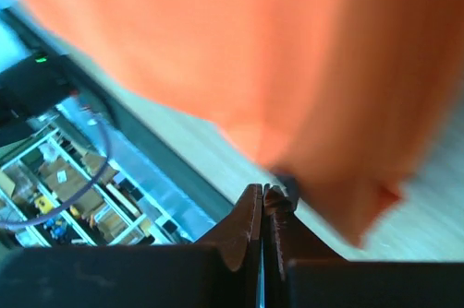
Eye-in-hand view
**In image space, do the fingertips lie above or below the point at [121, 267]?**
Above.

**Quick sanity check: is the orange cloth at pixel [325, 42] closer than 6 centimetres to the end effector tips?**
No.

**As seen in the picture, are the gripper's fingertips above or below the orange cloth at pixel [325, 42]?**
Below.

